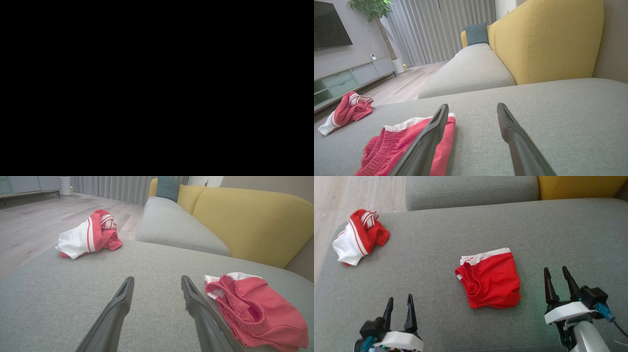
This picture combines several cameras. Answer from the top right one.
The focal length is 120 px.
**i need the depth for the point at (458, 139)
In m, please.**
The depth is 0.242 m.

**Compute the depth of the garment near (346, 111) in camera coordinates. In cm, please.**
Around 41.0 cm.

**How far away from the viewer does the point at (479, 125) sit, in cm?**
Maybe 26.4 cm.

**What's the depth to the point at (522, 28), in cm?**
I'd estimate 49.9 cm.

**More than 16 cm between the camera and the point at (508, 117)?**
no

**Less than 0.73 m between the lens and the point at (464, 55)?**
no

